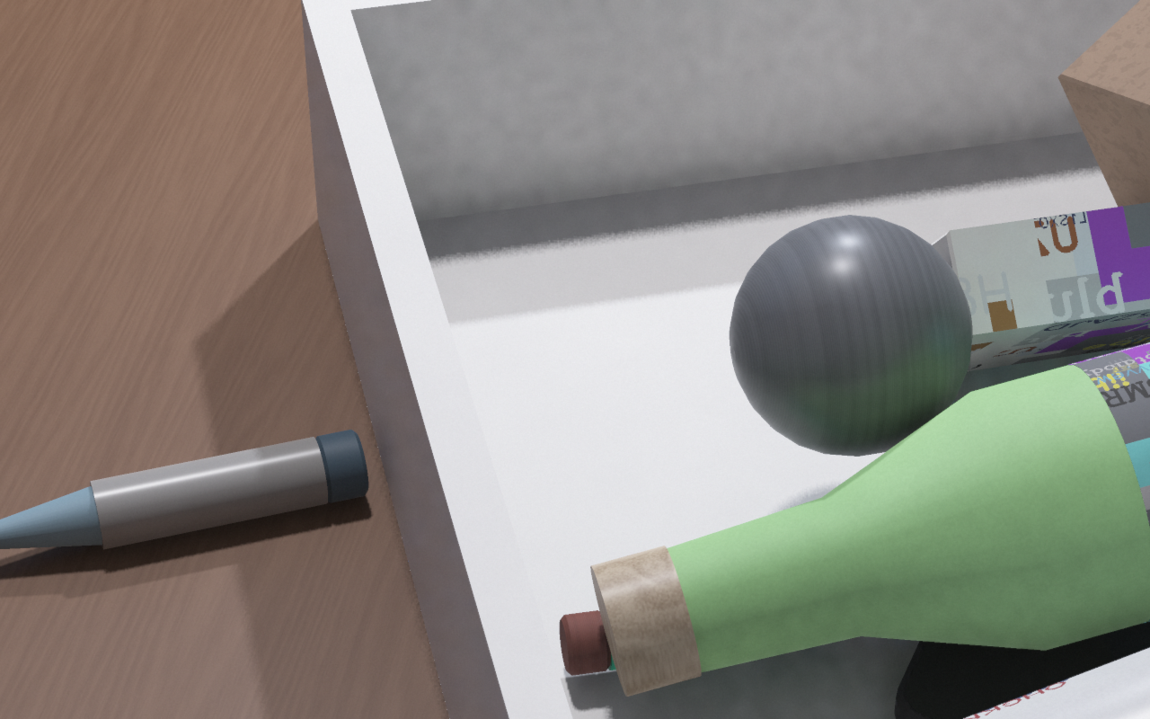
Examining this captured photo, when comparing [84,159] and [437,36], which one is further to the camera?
[84,159]

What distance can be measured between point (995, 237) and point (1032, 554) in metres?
0.098

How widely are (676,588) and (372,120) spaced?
6.30 inches

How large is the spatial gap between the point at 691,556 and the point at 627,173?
20.6 cm

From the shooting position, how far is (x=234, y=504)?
644 mm

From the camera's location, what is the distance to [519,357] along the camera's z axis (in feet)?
2.300

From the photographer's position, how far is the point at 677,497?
0.657m

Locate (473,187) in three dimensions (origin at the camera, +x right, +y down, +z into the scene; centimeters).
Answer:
(-2.9, -4.9, 74.7)

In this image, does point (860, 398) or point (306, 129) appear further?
point (306, 129)

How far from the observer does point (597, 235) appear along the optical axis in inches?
29.29

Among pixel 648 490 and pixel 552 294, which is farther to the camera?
pixel 552 294

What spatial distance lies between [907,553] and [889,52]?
22.6cm

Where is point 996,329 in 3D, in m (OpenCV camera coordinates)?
(0.100, -0.007, 0.623)

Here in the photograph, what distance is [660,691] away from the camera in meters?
0.604

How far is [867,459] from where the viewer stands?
0.668m

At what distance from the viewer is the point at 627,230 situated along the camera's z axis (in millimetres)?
746

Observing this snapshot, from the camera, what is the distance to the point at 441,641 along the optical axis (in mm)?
595
